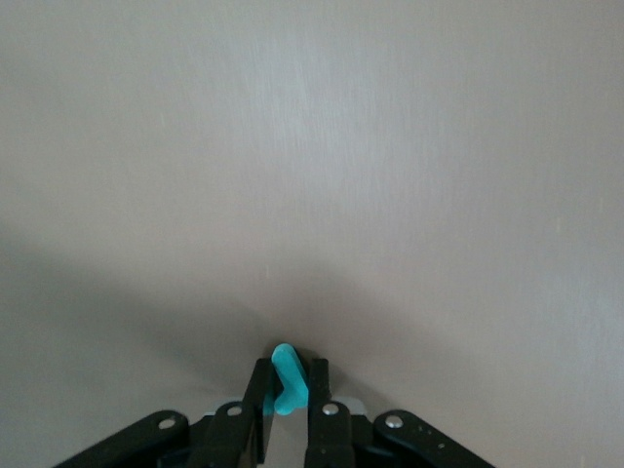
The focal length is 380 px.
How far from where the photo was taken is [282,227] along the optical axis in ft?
0.510

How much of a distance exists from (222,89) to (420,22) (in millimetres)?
86

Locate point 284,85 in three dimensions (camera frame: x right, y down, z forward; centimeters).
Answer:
(-1.3, -6.2, 15.3)

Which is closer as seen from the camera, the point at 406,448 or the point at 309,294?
the point at 406,448

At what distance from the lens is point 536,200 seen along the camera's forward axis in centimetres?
16.0

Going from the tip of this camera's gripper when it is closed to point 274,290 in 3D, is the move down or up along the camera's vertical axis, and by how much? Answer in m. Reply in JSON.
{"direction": "up", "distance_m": 0.041}

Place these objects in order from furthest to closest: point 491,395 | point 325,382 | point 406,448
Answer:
point 491,395 > point 325,382 > point 406,448

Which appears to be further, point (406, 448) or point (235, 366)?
point (235, 366)

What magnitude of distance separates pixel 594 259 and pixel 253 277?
0.480 feet

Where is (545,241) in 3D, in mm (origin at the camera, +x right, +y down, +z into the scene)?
(99, 1, 160)

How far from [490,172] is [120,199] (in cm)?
15.3

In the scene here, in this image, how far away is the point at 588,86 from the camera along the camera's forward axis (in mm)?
158

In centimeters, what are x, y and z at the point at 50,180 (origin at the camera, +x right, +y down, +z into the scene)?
(-10.6, -2.3, 15.1)

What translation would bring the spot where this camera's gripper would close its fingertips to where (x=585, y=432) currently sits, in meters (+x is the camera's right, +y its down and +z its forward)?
(0.129, 0.023, 0.001)

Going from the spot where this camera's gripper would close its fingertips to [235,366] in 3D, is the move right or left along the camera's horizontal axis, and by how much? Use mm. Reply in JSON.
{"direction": "left", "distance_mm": 23}

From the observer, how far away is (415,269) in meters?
0.159

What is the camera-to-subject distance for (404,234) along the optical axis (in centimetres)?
15.8

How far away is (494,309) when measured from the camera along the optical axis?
0.161m

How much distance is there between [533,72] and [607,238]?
78 millimetres

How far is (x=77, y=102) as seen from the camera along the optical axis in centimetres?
15.0

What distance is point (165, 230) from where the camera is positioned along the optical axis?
153 mm

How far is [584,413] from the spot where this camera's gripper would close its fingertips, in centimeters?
13.0

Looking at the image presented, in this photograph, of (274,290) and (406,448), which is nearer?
(406,448)

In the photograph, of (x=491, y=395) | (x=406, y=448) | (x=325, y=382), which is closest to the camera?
(x=406, y=448)

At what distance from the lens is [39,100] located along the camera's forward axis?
0.149 m

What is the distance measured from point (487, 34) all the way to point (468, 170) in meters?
0.057

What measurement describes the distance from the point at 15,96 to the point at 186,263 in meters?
0.094
